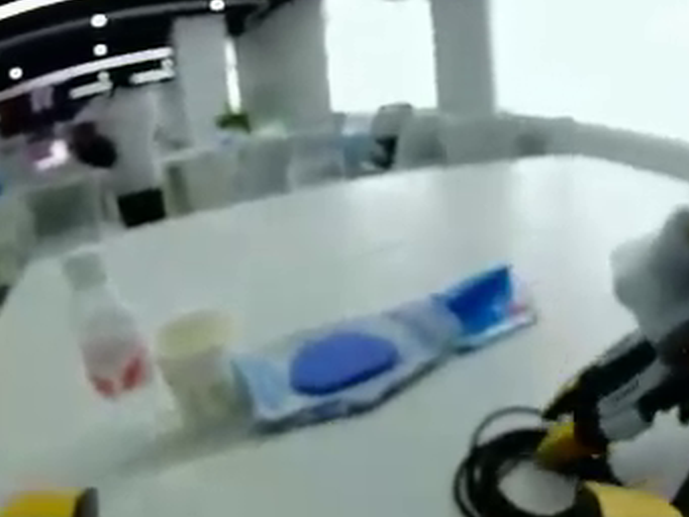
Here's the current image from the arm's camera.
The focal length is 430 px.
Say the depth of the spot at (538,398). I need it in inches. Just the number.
13.8
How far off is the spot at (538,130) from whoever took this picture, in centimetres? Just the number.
261.0
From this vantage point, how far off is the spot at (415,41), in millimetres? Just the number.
3425
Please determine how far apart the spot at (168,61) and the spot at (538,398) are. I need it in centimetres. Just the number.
664.3
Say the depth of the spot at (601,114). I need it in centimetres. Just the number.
219.0
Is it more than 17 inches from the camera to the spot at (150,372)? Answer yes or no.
No.
